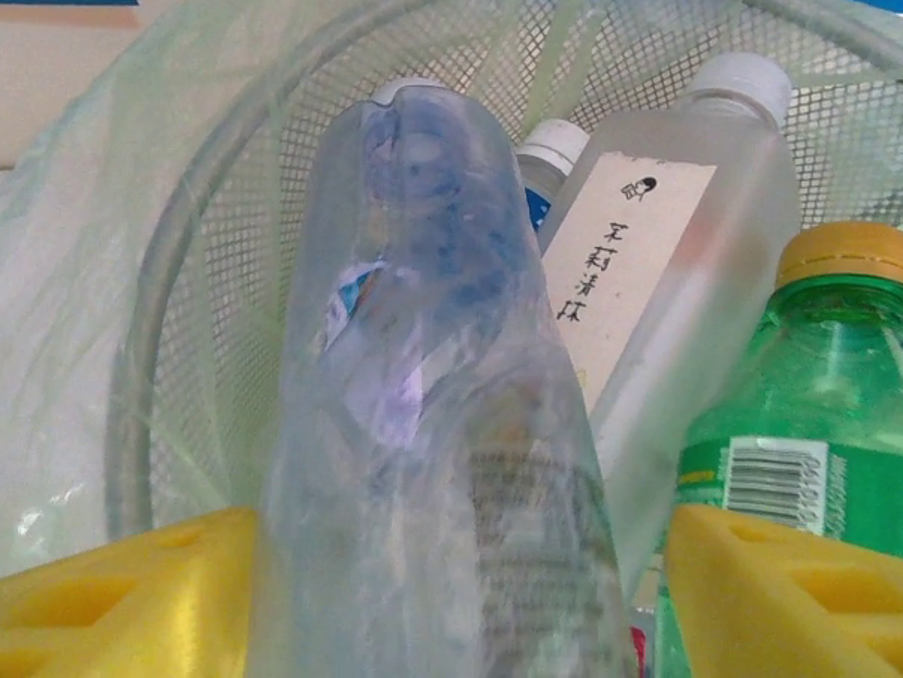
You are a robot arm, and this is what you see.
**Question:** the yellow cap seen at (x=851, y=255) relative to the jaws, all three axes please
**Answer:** Right: 9 cm, then up: 3 cm, then forward: 6 cm

